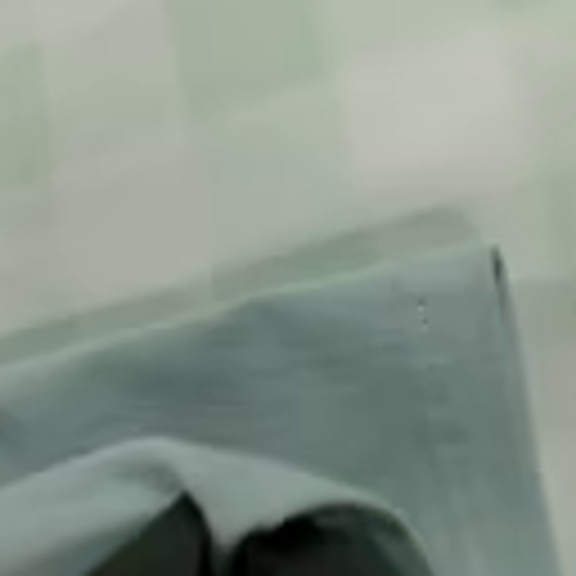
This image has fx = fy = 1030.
Looking through the camera, pixel [501, 114] is about 23.0 cm away.
Pixel [65, 254] appears at a camera distance of 25.9 cm.
The camera is separated from pixel [209, 92] by 25.5 cm.
The estimated distance from pixel [164, 168] to pixel [65, 254] is 3.4 cm.
